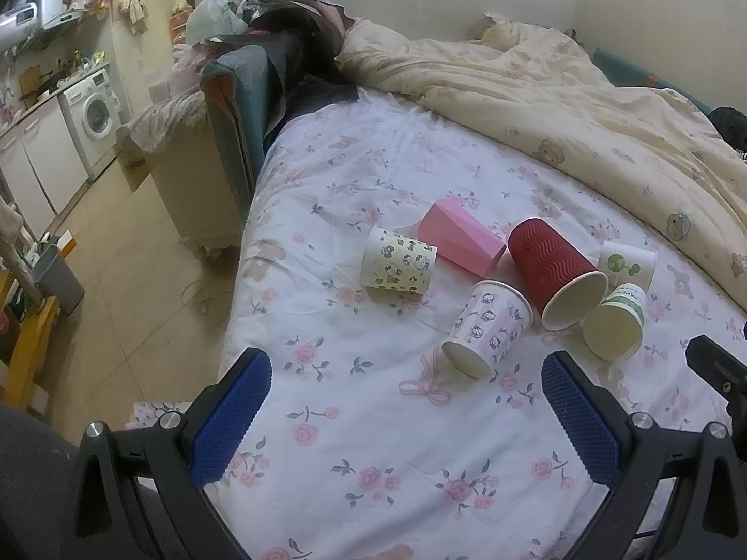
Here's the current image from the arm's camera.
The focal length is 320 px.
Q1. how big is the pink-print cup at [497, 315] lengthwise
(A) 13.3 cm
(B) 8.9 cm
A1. (B) 8.9 cm

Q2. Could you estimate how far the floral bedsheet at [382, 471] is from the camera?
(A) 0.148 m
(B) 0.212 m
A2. (B) 0.212 m

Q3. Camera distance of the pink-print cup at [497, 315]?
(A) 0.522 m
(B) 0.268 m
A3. (B) 0.268 m

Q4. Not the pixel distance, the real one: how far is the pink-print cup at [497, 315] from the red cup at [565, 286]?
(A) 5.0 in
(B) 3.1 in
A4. (B) 3.1 in

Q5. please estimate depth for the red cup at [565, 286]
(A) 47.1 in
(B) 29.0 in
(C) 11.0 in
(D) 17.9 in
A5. (C) 11.0 in

